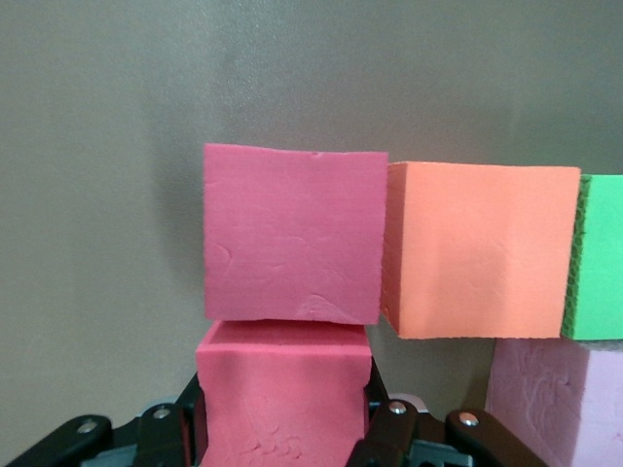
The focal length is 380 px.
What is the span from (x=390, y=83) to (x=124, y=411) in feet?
0.692

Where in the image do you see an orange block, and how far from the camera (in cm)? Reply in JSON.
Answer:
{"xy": [477, 248], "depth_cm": 12.2}

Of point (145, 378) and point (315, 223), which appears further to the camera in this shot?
point (145, 378)

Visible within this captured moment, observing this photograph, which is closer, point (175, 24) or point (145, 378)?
point (175, 24)

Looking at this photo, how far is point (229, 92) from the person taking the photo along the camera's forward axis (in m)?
0.172

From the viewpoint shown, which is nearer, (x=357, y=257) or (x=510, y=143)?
(x=357, y=257)

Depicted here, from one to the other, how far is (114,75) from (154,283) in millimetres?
98

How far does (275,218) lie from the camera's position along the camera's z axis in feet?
0.398

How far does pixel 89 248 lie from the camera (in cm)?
17.9

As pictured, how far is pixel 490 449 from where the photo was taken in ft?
0.304

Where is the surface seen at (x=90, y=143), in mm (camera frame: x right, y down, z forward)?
(-103, -42, 172)

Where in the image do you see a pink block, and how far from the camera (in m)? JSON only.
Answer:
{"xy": [560, 403], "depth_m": 0.149}

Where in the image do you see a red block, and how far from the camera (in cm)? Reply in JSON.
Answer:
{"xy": [283, 399], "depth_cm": 12.7}

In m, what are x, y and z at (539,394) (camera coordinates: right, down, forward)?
(0.097, 0.069, 0.161)

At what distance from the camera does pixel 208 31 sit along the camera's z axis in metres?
0.167

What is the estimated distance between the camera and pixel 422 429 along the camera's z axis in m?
0.108

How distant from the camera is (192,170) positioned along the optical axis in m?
0.176

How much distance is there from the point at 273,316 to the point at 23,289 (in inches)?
5.43

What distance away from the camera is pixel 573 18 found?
17.4cm

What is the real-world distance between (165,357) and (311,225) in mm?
120
